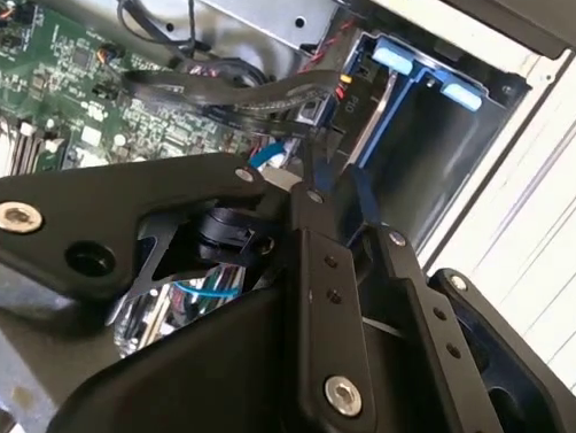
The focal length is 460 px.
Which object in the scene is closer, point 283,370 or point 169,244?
point 283,370

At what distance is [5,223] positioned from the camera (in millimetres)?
70

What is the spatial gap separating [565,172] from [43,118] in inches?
15.99

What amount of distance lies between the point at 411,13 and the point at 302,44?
8.6cm

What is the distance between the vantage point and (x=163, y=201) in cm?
9.2

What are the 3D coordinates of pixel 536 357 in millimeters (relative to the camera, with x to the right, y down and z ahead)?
(55, 31, 99)

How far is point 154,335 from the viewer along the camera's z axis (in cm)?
42.3

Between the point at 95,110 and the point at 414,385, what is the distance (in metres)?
0.332

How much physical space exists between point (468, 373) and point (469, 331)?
29 millimetres

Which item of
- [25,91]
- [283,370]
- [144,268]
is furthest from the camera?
[25,91]

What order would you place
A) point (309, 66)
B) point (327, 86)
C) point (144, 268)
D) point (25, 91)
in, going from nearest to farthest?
point (144, 268), point (327, 86), point (309, 66), point (25, 91)

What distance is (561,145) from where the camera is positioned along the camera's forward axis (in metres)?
0.330

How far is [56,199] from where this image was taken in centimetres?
7.9

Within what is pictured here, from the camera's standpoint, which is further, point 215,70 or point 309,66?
point 215,70

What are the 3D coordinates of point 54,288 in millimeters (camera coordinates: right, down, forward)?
(-33, 10, 66)

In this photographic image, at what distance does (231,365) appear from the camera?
72mm

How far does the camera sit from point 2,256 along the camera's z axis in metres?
0.066

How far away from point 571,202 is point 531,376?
12.42 inches

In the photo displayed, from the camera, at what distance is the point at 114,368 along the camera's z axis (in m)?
0.065

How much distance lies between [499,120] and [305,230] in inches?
4.81

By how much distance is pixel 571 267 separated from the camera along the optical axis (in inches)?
14.68

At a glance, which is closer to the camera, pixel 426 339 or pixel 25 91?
pixel 426 339

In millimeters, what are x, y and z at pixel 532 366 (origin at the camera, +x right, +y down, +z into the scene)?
(52, 32, 95)
